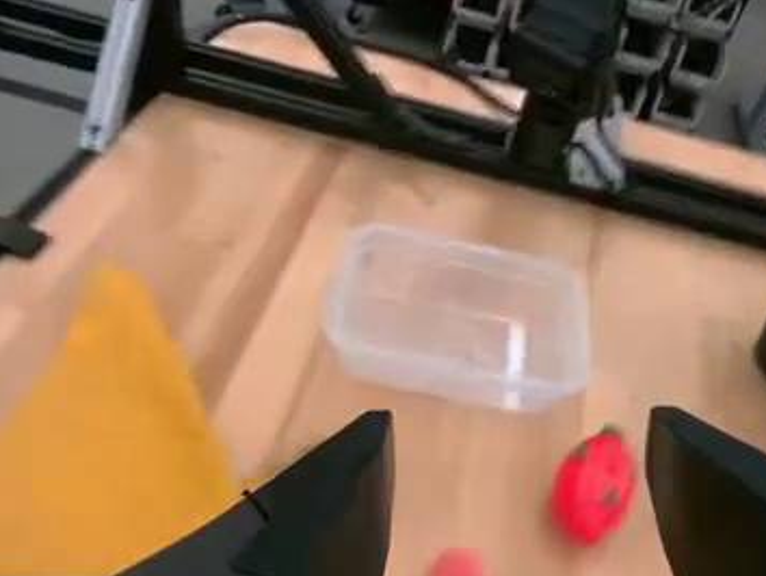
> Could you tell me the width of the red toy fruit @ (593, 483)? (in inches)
2.3
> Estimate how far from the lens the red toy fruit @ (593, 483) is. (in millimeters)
401
